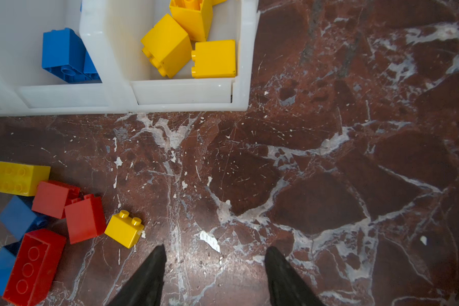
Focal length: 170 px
Q: Viewing this photo on a small screen that starts at the top and scrolls down, which of the small yellow lego near (16, 177) or the blue brick near (64, 49) comes into view last?
A: the small yellow lego
Q: If someone crossed the blue brick near (64, 49) over to the gripper's opposite side, would it move right or left as seen by the camera?
A: right
Q: To close the sideways distance to the small yellow lego near (16, 177), should the arm shift left or right as seen by the wrist camera?
A: left
Q: Facing the lens head-on, would the small yellow lego near (16, 177) be off to your left or right?
A: right
Q: A graduated filter darkens the photo progressively toward its top edge. Which of the blue brick near (64, 49) or the small yellow lego near (16, 177) gets darkened more?
A: the blue brick
Q: In a 180-degree rotated copy of this photo, is the gripper to the right of the blue lego near (20, 219)?
A: no
